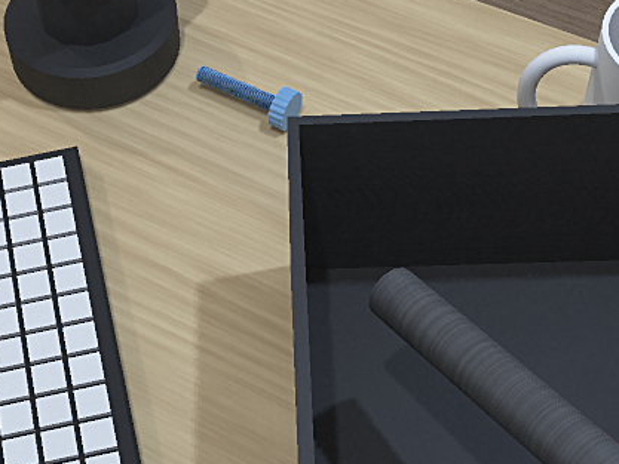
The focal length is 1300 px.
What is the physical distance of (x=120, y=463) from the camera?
61.6cm

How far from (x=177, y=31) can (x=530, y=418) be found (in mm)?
365

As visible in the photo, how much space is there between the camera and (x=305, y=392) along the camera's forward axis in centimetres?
51.8

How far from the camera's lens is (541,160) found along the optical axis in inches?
24.84

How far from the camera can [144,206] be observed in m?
0.725

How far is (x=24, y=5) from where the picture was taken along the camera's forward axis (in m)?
0.773

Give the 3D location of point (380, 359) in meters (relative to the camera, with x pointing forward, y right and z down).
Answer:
(0.663, 0.036, 0.064)

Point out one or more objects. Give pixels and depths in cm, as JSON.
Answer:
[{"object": "bolt", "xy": [254, 95], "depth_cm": 75.5}]

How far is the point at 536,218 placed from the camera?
26.29 inches

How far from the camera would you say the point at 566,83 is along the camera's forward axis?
0.779 meters

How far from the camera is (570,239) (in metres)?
0.683

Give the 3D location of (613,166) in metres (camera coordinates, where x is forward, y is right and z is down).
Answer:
(0.637, 0.145, -0.031)
